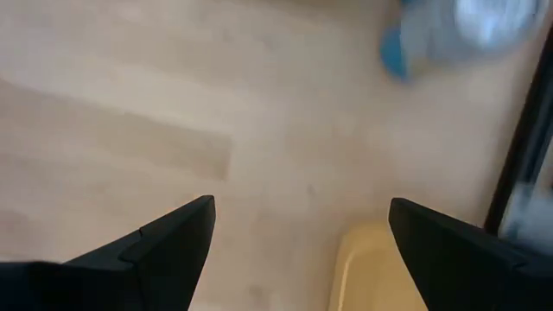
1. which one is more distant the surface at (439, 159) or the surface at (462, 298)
The surface at (439, 159)
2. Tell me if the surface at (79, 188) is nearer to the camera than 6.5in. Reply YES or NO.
NO
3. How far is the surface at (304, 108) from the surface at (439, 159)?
5.9in
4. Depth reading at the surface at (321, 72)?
11.1in
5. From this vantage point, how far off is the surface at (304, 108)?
11.2in
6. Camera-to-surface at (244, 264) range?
12.1in
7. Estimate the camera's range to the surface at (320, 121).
11.3in
